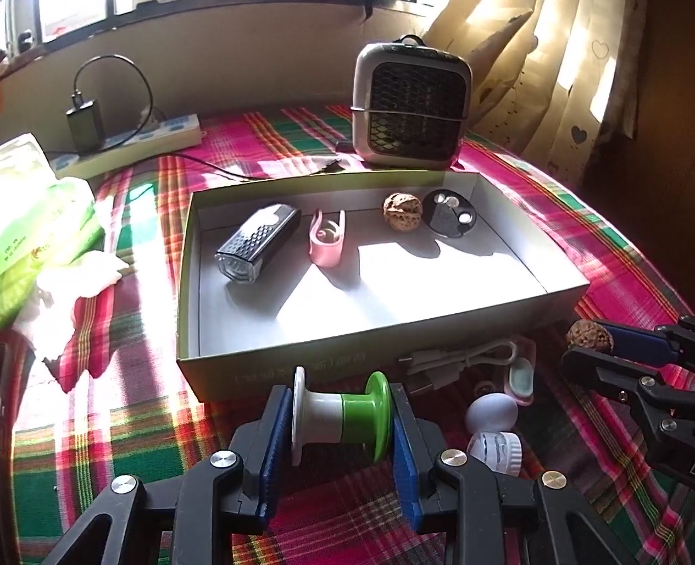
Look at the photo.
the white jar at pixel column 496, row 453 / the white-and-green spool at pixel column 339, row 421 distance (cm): 6.8
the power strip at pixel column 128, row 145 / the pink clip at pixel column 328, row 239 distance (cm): 31.0
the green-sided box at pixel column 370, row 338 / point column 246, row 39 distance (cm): 55.6
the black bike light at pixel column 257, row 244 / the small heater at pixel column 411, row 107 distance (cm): 21.2
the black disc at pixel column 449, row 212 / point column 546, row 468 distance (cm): 19.2
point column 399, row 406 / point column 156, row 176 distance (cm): 33.8
